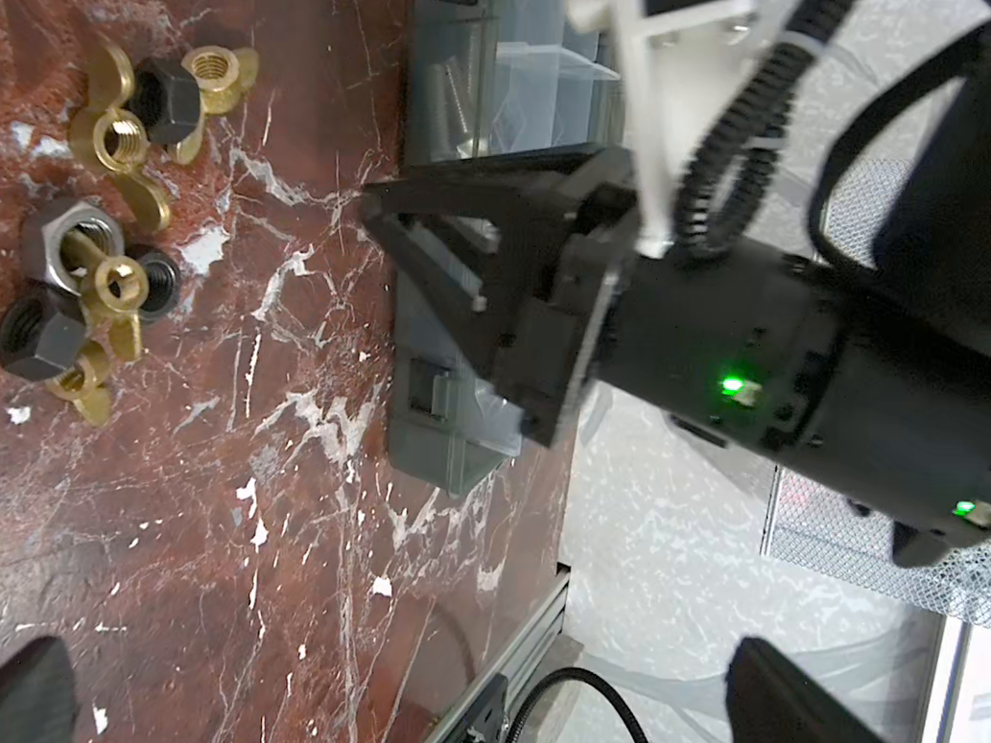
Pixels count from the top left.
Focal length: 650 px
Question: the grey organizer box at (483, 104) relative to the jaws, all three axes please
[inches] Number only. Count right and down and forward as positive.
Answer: [1.5, -1.3, 9.6]

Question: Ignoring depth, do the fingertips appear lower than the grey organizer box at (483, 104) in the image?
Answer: yes

